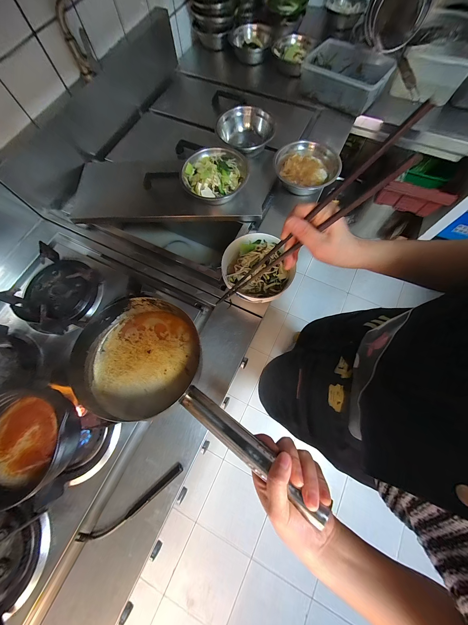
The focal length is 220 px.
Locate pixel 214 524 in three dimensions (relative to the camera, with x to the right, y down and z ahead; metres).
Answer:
(-0.098, 1.040, 1.075)

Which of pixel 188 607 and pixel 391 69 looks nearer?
pixel 391 69

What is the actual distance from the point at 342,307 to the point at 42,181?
4.885ft

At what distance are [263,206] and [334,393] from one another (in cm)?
58.3

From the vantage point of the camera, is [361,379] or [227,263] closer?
[361,379]

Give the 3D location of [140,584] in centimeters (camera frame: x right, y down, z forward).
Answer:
(-42.4, 123.3, 99.2)

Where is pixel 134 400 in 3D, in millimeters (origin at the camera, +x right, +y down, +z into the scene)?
(-162, 142, 355)

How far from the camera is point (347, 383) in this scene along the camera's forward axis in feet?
1.146

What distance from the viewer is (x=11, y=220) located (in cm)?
72.8

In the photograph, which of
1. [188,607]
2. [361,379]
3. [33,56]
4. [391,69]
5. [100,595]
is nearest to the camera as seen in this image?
[361,379]

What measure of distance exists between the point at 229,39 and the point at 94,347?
1226 mm

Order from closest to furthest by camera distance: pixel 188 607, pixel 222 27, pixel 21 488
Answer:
pixel 21 488, pixel 222 27, pixel 188 607

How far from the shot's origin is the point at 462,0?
806 millimetres

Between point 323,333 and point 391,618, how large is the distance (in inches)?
15.35

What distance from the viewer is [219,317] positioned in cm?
56.7

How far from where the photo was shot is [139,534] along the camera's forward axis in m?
0.434

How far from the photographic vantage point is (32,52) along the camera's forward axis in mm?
564

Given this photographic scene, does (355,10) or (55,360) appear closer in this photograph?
(55,360)

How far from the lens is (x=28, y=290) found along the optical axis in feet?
1.959

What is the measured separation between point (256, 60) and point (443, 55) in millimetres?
620

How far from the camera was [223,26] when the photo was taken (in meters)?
0.828

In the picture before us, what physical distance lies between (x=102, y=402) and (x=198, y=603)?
133.0 centimetres

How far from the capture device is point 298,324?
1.358 metres
